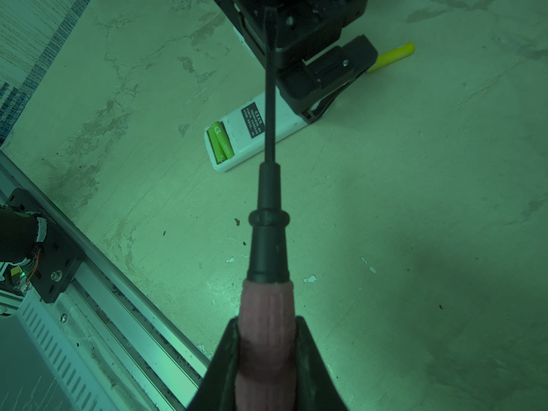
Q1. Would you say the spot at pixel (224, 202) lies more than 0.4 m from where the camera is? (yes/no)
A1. No.

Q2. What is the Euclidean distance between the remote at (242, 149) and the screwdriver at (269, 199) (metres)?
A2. Roughly 0.157 m.

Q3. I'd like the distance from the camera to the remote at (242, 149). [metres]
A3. Roughly 0.236 m.

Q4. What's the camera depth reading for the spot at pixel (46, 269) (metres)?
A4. Roughly 0.291 m.

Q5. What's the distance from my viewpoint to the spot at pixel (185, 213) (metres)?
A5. Roughly 0.259 m.

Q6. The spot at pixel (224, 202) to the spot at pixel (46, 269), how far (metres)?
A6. Roughly 0.260 m.

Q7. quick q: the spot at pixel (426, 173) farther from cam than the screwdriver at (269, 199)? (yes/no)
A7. Yes.

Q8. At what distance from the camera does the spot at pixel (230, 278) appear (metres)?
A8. Roughly 0.227 m.

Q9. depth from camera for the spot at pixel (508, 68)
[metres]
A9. Roughly 0.199 m.

